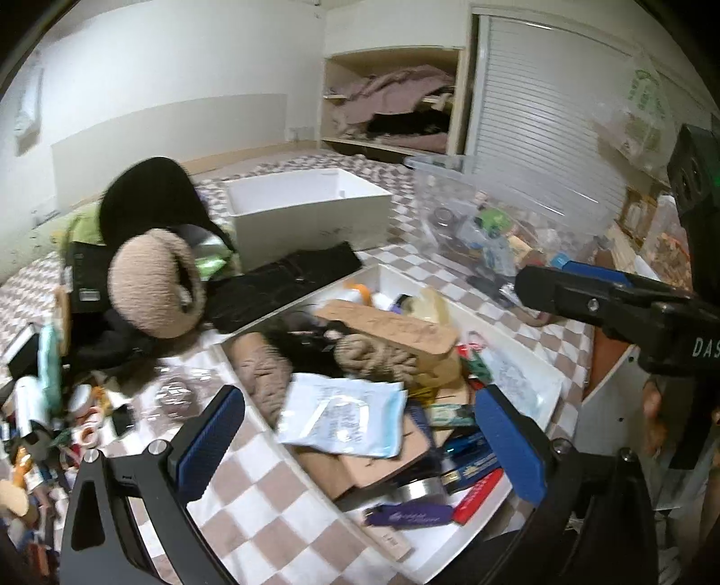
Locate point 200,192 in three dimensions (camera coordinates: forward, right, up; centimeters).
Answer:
(82.6, -57.2, 42.3)

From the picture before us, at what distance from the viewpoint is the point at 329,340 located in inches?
10.71

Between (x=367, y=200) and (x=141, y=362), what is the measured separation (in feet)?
1.528

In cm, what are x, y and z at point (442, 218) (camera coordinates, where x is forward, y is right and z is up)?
(48.7, 16.0, 17.0)

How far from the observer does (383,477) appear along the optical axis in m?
0.174

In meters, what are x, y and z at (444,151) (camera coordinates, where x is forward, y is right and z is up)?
(1.048, 0.387, 0.703)

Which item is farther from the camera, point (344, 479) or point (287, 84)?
point (287, 84)

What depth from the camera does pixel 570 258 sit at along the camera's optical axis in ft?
1.036

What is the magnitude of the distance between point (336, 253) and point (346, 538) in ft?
1.360

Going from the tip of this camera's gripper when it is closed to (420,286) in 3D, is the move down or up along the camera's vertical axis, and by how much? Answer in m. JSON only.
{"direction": "up", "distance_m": 0.066}

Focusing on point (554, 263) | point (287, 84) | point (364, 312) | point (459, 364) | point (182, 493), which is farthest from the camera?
point (287, 84)

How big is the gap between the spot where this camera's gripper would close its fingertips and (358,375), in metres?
0.124

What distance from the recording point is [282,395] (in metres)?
0.230

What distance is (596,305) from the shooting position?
72 millimetres

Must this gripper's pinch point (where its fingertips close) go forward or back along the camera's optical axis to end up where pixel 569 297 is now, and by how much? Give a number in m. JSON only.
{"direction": "back", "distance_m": 0.048}

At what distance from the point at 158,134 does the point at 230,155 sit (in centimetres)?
38.3

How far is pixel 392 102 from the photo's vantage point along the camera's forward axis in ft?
3.173

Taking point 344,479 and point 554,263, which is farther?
point 554,263

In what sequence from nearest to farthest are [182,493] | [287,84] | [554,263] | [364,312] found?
[182,493]
[364,312]
[554,263]
[287,84]

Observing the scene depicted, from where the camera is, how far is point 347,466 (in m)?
0.185

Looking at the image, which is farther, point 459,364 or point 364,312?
point 364,312

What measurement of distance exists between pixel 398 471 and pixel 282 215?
0.398 metres

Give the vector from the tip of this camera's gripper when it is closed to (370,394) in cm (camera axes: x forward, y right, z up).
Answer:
(8.8, 1.1, -3.5)

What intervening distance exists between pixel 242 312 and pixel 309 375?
0.172 m

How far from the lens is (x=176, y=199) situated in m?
0.316

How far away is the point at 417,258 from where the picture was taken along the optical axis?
54.6 centimetres

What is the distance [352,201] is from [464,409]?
390 millimetres
